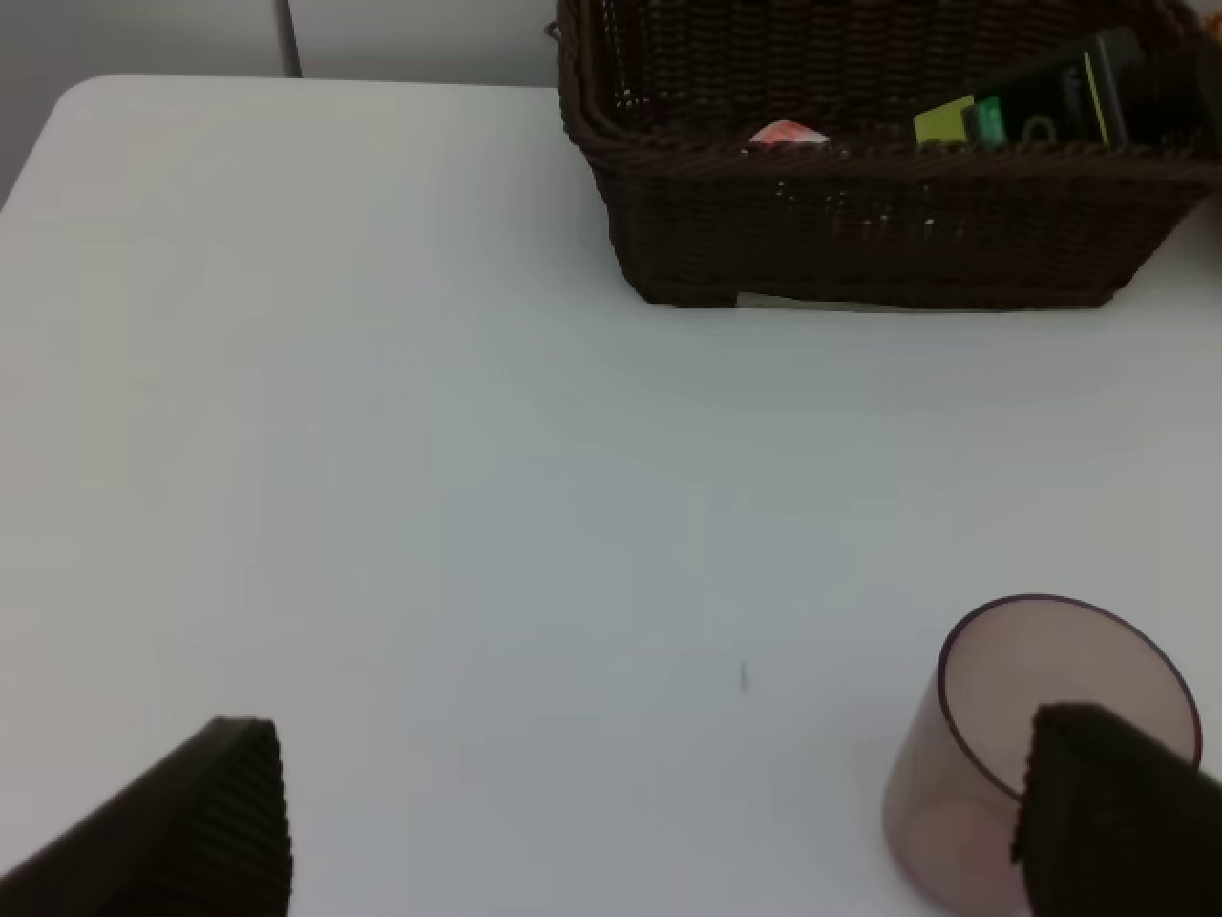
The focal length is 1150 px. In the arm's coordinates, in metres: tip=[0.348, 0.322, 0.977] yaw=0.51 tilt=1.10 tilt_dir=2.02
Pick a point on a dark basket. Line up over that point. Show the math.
Dark basket: at (881, 218)
Where the gripper would land: below the image
Offset right in the image ≈ 0.134 m
Offset up in the image ≈ 0.341 m
Image right, in the arm's axes = (cos(yaw), sin(yaw)) = (cos(0.51), sin(0.51)) = (0.873, 0.488)
Image up, in the arm's axes = (-sin(yaw), cos(yaw)) = (-0.488, 0.873)
Move = offset right * image right + offset up * image up = 0.134 * (0.873, 0.488) + 0.341 * (-0.488, 0.873) = (-0.049, 0.363) m
New position = tip + move = (0.348, 0.322) + (-0.049, 0.363) = (0.299, 0.685) m
Length of the move = sqrt((-0.049)^2 + 0.363^2) = 0.366 m
Lined up before the move (within 0.02 m)? 0.366 >= 0.02, so no
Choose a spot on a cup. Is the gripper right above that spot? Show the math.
Cup: at (1020, 654)
Where the gripper would land: below the image
Offset right in the image ≈ 0.137 m
Offset up in the image ≈ 0.119 m
Image right, in the arm's axes = (cos(yaw), sin(yaw)) = (cos(0.51), sin(0.51)) = (0.873, 0.488)
Image up, in the arm's axes = (-sin(yaw), cos(yaw)) = (-0.488, 0.873)
Move = offset right * image right + offset up * image up = 0.137 * (0.873, 0.488) + 0.119 * (-0.488, 0.873) = (0.062, 0.171) m
New position = tip + move = (0.348, 0.322) + (0.062, 0.171) = (0.410, 0.493) m
Length of the move = sqrt(0.062^2 + 0.171^2) = 0.182 m
Lined up (within 0.02 m)? 0.182 >= 0.02, so no
